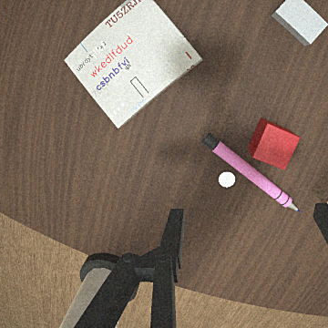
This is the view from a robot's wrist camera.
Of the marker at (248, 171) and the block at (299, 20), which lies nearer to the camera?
the block

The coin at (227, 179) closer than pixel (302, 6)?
no

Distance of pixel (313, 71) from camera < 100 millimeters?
no

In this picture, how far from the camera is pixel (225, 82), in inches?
roughly 10.7 inches

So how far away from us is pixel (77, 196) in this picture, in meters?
roughly 0.347 meters

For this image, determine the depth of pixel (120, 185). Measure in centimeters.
roughly 33.1 centimeters

